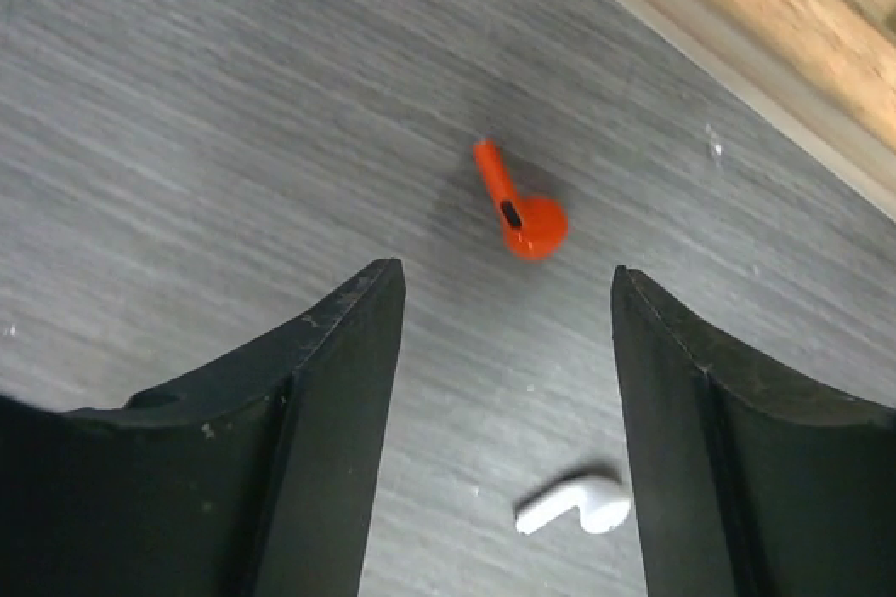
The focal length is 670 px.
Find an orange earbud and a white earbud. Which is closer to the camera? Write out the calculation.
Orange earbud: pixel (534, 220), depth ≈ 16.4 cm
White earbud: pixel (602, 504), depth ≈ 18.6 cm
Comparison: 16.4 < 18.6
Closer to the camera: orange earbud
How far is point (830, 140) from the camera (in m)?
0.151
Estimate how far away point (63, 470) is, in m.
0.043
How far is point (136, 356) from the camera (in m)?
0.169
